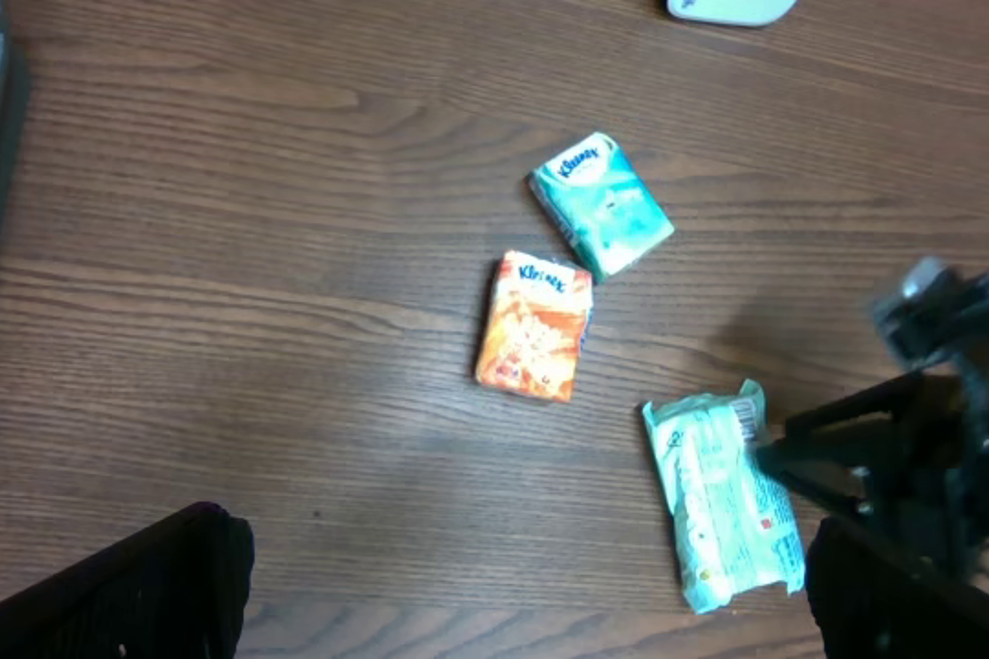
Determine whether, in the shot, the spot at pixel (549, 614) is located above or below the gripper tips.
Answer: In the shot, the spot at pixel (549, 614) is below the gripper tips.
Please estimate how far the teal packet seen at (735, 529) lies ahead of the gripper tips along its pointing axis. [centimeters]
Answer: About 18 centimeters.
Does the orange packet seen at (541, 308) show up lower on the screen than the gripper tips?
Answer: No.
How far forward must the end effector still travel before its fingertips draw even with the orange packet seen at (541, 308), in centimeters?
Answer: About 22 centimeters.
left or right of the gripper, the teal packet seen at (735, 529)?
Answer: Right.
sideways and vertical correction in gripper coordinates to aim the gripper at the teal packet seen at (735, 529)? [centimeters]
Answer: To line the gripper up with the teal packet seen at (735, 529) in its own frame, it should move 12 centimeters right and 18 centimeters down.
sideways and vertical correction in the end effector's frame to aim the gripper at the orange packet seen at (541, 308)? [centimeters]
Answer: Move the gripper 1 centimeter right and 6 centimeters down.
